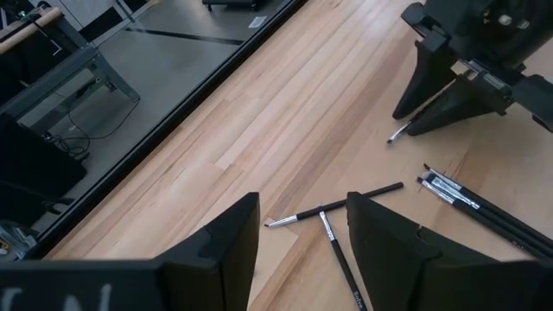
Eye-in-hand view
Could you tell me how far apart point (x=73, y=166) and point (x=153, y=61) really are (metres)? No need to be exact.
Roughly 1.5 m
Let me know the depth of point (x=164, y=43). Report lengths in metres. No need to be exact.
Roughly 3.1 m
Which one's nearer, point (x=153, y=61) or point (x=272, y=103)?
Point (x=272, y=103)
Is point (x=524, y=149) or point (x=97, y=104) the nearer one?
Point (x=524, y=149)
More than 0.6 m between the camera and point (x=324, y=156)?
No
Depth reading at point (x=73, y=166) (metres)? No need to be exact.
Roughly 1.9 m
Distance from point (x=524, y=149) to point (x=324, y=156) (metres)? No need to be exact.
Roughly 0.2 m
